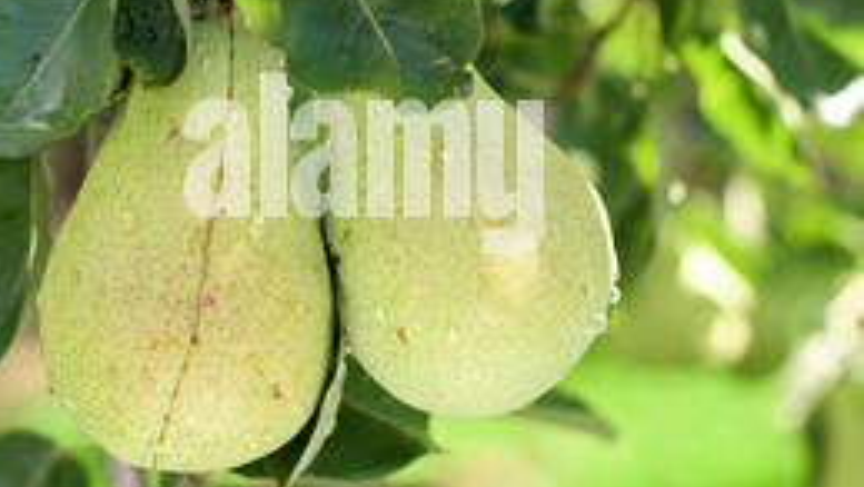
### What's the overall length of the pair of pear? Tell me briefly.
Looks like 0.138 m.

### What depth would a depth sensor at the camera report for the pair of pear? Tell me briefly.
Approximately 0.710 m.

